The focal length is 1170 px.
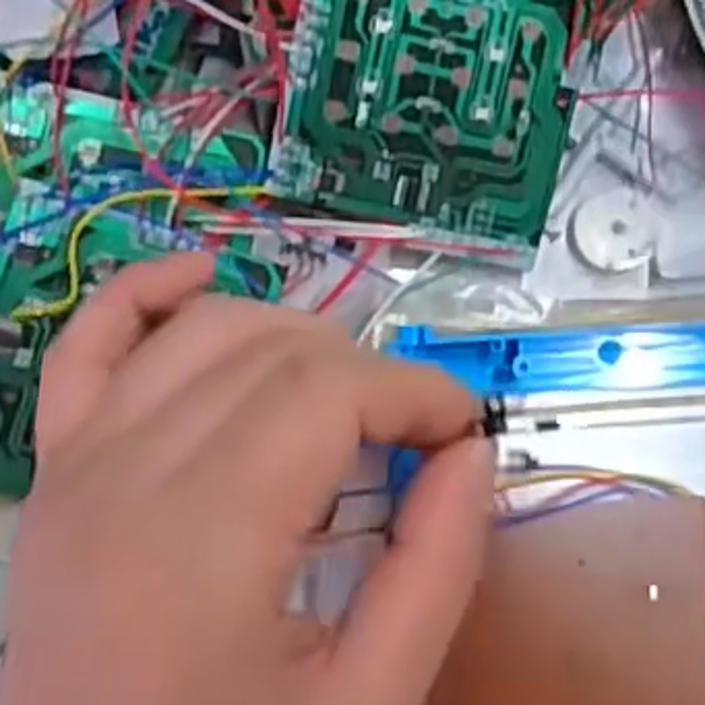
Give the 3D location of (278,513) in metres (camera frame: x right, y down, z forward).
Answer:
(-0.012, 0.026, 0.200)

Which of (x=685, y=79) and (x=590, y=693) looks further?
(x=685, y=79)

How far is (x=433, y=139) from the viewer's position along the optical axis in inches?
11.40

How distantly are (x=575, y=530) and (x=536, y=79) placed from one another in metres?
0.11

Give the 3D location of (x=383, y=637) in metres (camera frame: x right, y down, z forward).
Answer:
(0.006, 0.052, 0.220)

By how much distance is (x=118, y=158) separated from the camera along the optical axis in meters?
0.29

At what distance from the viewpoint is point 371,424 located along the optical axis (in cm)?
21.0

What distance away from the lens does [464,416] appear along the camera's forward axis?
0.761 ft

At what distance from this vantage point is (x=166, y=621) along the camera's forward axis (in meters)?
0.20

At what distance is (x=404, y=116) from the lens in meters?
0.29

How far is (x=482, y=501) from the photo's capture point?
0.761ft

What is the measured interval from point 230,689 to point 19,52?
0.523ft

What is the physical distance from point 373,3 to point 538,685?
16.4 cm

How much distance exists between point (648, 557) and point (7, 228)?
0.17 metres

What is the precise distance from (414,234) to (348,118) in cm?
3.4

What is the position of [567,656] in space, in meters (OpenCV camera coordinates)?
(0.049, 0.069, 0.270)

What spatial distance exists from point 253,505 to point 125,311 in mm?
75

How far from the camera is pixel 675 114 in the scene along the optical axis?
0.30 meters

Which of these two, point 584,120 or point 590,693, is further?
point 584,120

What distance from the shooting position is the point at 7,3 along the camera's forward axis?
27.7cm
